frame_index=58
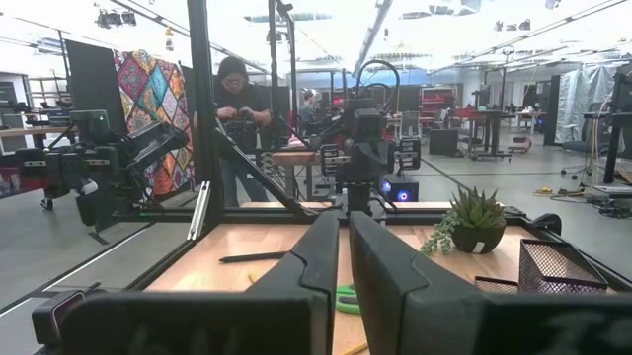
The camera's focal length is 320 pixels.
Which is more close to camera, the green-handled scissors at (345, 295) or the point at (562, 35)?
green-handled scissors at (345, 295)
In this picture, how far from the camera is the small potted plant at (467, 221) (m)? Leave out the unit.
0.57
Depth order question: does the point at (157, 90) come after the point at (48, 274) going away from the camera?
Yes.
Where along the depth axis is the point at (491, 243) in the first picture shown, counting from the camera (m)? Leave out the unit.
0.57
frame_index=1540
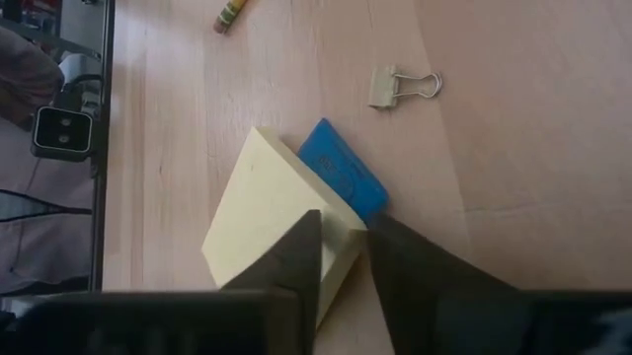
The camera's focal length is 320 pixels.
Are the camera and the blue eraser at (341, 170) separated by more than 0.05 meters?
Yes.
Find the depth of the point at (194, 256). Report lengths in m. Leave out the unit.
0.20
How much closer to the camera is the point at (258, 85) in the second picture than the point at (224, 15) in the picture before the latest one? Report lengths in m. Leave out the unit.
4.12
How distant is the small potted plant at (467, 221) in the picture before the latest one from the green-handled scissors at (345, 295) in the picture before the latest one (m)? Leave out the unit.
0.27
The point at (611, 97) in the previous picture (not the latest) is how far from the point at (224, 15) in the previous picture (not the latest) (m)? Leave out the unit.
4.71
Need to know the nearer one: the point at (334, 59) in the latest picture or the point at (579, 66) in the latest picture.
point at (579, 66) in the latest picture
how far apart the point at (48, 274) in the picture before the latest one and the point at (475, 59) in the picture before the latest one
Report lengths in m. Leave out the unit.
5.29
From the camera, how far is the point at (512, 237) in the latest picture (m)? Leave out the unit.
0.09
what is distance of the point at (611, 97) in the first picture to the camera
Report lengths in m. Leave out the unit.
3.52
